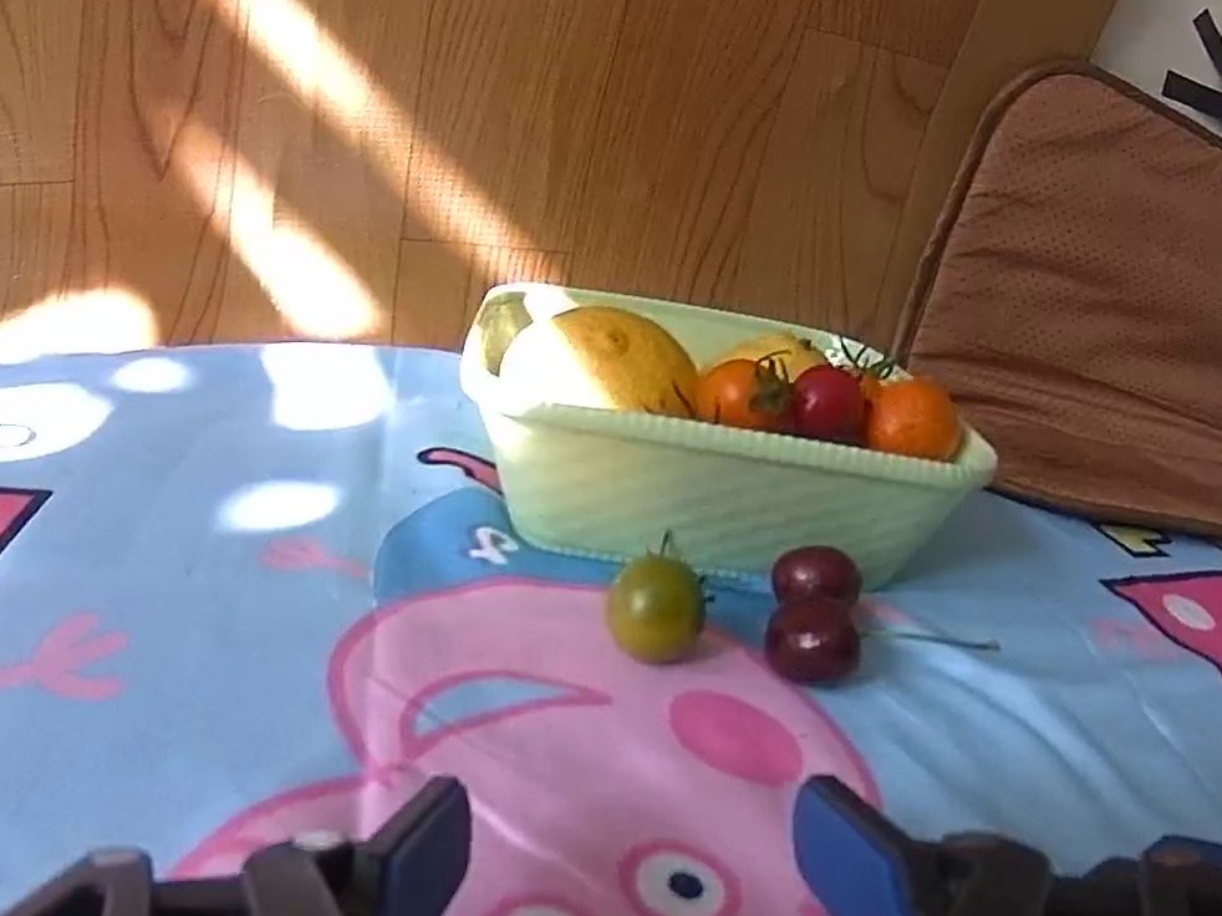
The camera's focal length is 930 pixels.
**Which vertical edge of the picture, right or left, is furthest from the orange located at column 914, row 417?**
left

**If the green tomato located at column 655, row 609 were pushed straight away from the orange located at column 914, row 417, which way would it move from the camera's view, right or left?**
left

